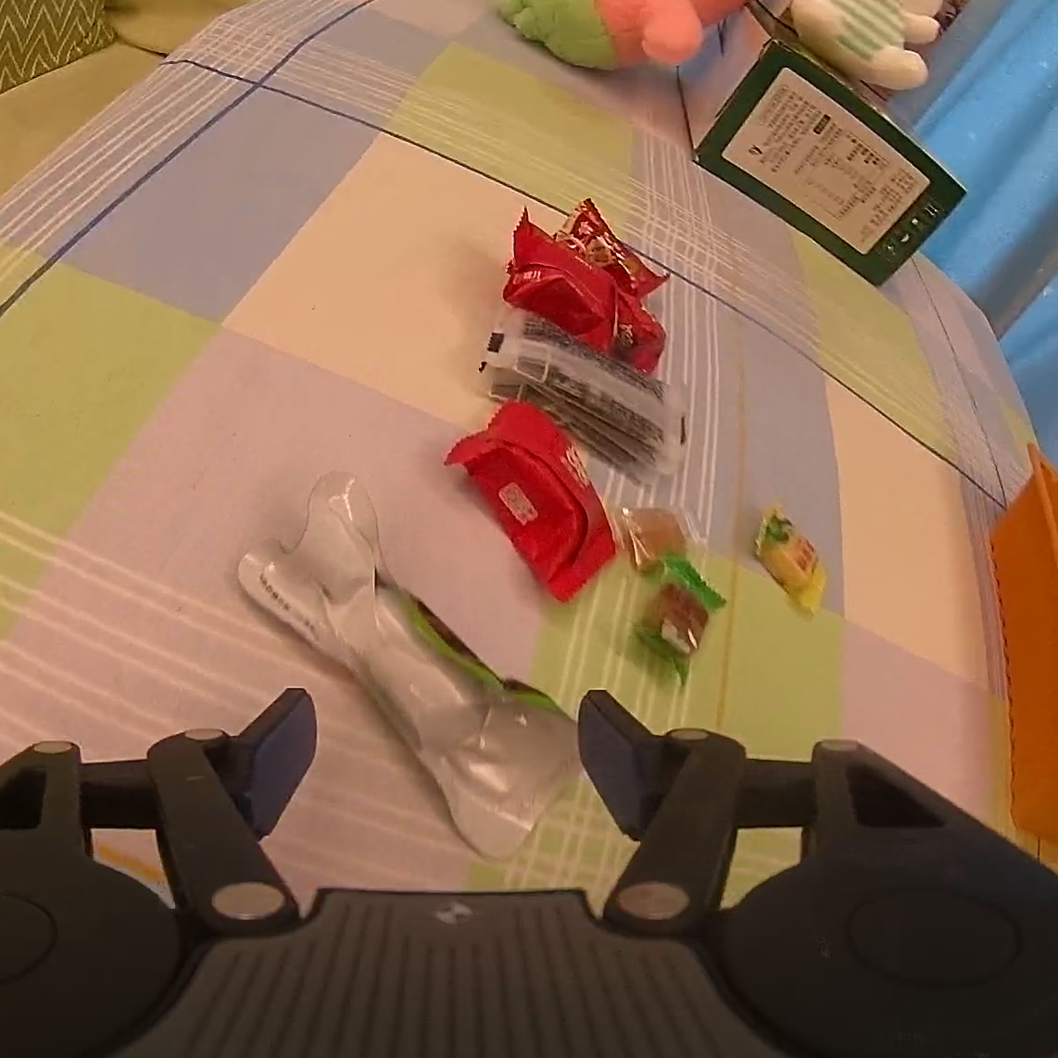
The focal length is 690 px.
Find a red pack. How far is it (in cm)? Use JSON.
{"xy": [523, 465], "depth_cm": 22.4}
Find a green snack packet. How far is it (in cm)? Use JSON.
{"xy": [673, 623], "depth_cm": 23.1}
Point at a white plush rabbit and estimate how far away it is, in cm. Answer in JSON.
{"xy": [848, 31], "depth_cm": 34.4}
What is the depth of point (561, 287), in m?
0.270
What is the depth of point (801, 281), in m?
0.427
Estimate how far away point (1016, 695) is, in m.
0.313
